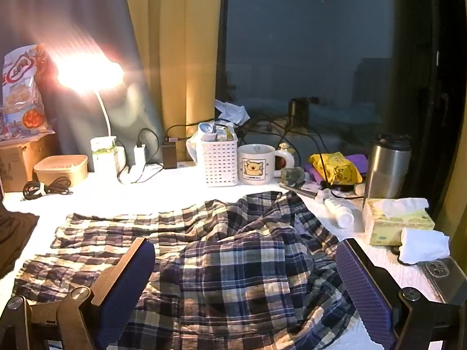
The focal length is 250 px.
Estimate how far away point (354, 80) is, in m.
0.839
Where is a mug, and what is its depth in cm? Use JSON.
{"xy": [255, 157], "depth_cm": 61.1}
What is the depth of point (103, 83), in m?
0.533
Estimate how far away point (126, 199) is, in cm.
53.4
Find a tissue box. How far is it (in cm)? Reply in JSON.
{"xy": [383, 231], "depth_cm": 36.7}
